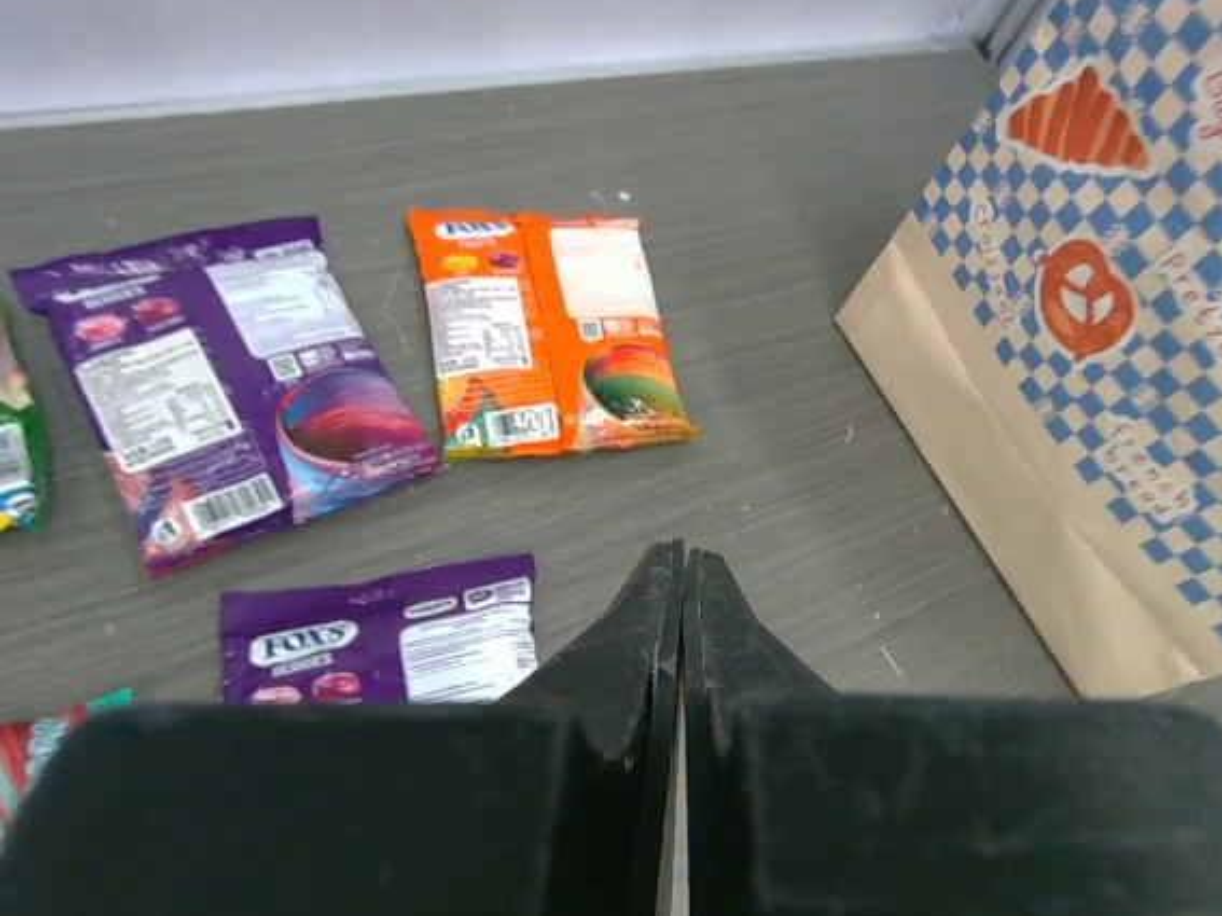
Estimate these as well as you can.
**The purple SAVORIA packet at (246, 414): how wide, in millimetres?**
I'd say 123 mm.

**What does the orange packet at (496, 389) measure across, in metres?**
Something like 0.056 m.

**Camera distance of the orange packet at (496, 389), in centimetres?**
43.3 cm or so.

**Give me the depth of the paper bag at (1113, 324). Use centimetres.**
Depth: 36.7 cm.

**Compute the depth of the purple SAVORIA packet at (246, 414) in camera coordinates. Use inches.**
Maybe 15.1 in.

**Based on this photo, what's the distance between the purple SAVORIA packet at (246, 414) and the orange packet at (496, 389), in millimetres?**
roughly 116 mm

